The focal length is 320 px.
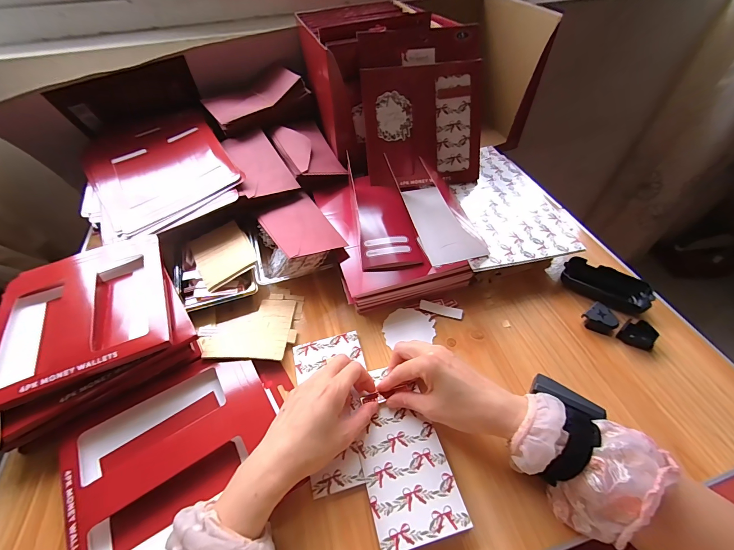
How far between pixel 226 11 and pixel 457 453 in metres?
0.862

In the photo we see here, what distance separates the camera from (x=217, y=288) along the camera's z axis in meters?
0.474

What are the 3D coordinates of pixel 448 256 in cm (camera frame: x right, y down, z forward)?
(12.0, -2.8, 47.9)

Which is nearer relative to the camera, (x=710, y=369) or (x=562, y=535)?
(x=562, y=535)

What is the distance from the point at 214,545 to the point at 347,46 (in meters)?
0.608

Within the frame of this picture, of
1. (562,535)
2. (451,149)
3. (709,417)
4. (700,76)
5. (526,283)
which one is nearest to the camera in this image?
(562,535)

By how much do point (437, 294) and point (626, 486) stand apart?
0.909 feet

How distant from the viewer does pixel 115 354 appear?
1.191ft

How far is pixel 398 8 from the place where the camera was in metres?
0.618

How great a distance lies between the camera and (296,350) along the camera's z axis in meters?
0.429

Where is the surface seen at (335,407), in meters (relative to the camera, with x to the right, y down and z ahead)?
(-0.030, 0.129, 0.317)

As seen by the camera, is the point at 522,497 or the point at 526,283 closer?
the point at 522,497

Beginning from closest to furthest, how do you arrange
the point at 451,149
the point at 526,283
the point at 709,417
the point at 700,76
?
the point at 709,417 < the point at 526,283 < the point at 451,149 < the point at 700,76

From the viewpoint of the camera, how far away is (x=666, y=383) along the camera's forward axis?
392 millimetres

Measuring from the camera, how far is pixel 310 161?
0.580 m

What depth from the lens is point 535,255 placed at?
46.9 centimetres

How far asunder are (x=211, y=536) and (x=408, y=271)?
1.139 feet

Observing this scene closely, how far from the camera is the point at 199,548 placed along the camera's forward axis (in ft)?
0.777

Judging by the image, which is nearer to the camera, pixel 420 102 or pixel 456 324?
pixel 456 324

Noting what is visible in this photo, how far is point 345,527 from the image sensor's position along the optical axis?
310mm

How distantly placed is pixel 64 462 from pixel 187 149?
0.491 m

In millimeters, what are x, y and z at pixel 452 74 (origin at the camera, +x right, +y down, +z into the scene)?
(136, -320, 518)

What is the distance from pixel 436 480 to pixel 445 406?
75 millimetres
